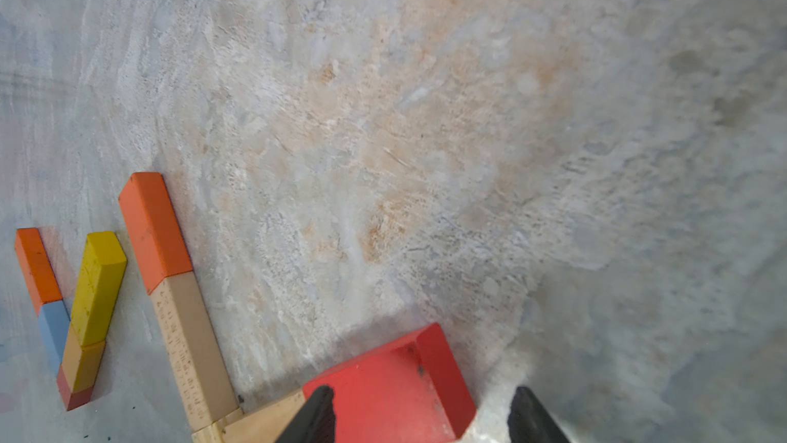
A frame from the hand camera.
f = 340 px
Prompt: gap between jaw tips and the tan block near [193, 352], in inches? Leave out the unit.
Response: 5.9

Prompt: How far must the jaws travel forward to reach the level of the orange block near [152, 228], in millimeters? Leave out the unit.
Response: 101

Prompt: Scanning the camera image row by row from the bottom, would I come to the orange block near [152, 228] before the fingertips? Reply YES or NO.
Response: NO.

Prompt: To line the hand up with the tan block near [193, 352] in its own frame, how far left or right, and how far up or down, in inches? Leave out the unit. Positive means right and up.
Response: -4.8, -2.1

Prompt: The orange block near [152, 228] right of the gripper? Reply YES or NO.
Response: NO.

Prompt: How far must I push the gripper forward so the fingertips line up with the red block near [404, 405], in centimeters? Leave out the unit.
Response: 0.8

